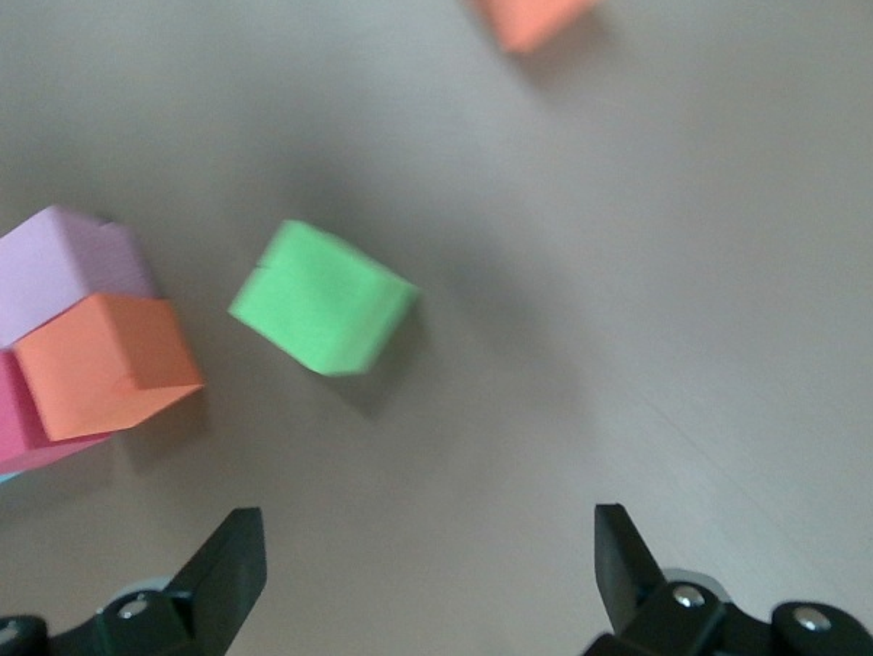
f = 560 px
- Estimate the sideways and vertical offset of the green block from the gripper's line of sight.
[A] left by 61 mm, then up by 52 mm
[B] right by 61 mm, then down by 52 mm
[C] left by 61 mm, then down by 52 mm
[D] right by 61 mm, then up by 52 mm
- [A] left by 61 mm, then up by 52 mm
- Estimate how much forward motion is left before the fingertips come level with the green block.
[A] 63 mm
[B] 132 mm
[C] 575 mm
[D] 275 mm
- [B] 132 mm
